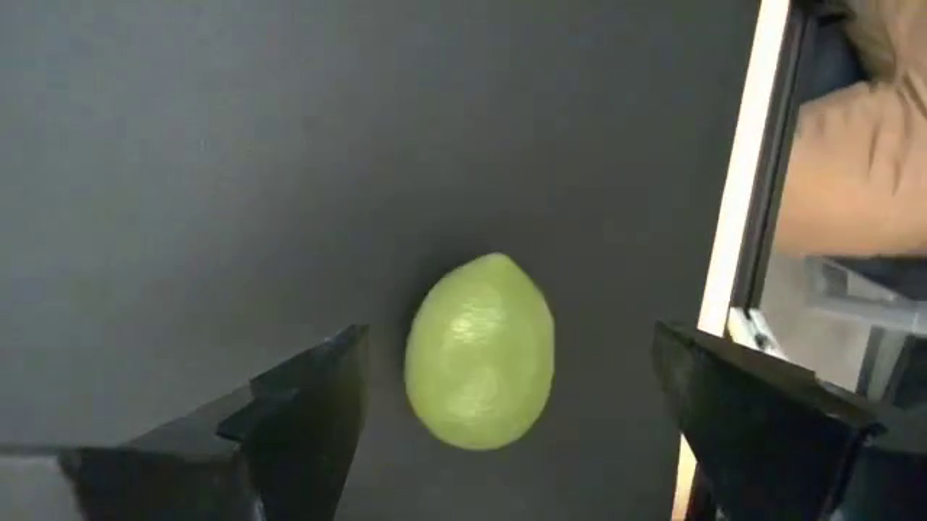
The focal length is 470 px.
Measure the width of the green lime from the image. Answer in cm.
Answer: 4.7
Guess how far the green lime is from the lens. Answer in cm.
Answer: 13.9
